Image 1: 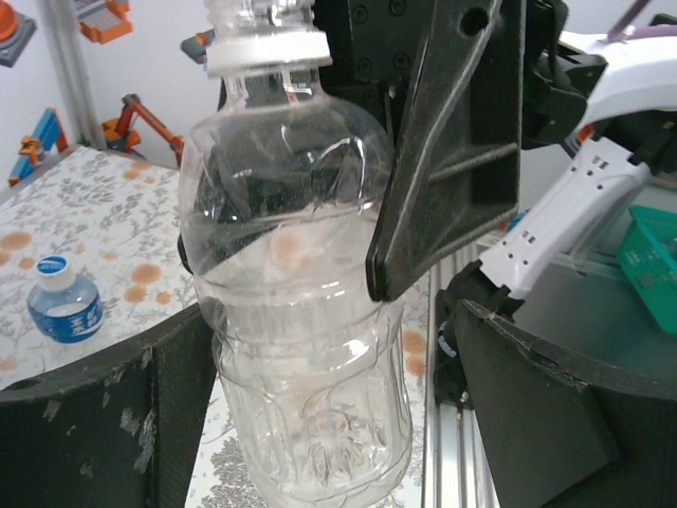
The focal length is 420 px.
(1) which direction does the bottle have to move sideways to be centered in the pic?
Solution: right
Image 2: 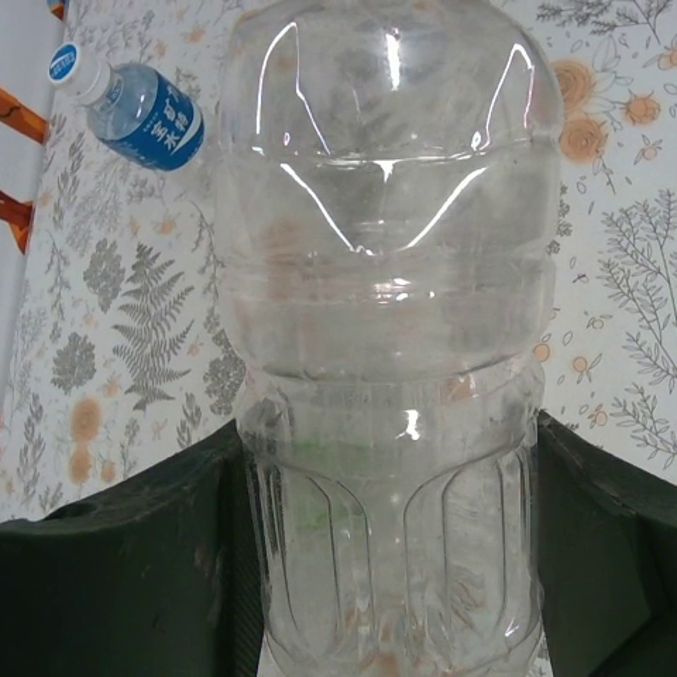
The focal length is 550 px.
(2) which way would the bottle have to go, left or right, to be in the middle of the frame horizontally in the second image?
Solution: right
